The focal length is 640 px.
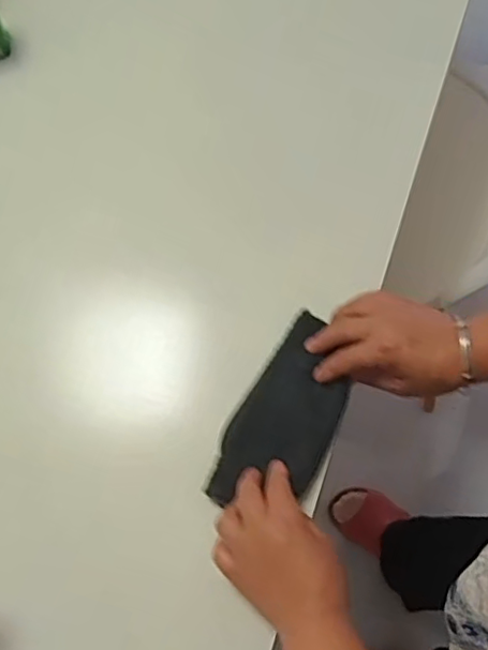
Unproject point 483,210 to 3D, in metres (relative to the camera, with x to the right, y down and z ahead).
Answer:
(0.425, -0.196, 1.135)

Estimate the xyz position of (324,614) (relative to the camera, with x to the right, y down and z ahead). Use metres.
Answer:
(0.057, 0.206, 0.435)

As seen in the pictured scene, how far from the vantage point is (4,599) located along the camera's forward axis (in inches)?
21.79

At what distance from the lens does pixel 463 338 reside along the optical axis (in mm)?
514

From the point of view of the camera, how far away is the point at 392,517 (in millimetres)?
1198

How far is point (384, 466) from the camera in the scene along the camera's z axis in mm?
1559

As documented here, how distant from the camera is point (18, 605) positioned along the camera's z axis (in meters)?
0.558

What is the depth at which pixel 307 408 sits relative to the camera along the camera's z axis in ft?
1.860

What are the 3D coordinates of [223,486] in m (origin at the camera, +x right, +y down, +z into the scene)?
(-0.016, 0.140, 0.537)

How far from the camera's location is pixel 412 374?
51.7 cm

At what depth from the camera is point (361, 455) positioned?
1.565 m

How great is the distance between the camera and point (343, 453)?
1568 millimetres
